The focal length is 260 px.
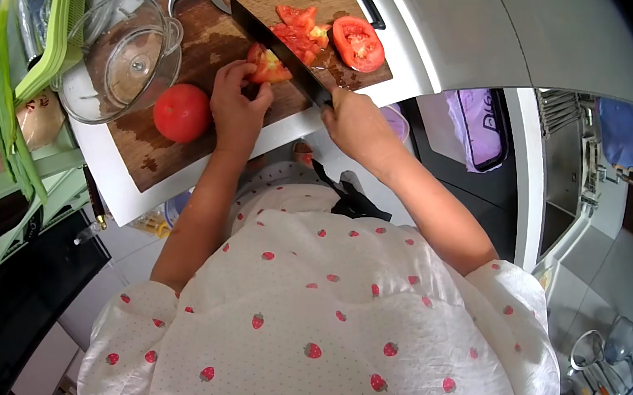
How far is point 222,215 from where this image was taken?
0.29m

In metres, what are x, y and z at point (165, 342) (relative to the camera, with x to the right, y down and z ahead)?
(-0.100, 0.097, 0.128)

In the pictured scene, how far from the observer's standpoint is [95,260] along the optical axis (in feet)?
3.31

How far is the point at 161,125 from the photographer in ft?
0.92

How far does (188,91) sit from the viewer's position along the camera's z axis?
27.2 centimetres

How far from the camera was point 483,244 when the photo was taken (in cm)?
23.7

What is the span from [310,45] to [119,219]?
0.44 meters

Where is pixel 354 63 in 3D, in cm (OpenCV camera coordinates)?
(5.7, -18.5, 31.5)

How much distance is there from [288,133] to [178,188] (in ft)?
0.64

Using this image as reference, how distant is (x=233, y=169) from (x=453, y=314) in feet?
0.88

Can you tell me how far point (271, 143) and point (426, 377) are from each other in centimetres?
35.6

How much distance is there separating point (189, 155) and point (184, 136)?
0.05 meters

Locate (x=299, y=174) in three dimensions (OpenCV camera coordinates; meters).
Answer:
(-0.046, -0.062, 0.685)

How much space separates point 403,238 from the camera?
23.3 cm

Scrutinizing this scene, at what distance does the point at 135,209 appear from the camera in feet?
1.17

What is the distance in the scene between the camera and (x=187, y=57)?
0.30m

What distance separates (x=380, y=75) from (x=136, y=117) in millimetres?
381

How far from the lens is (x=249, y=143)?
0.29m
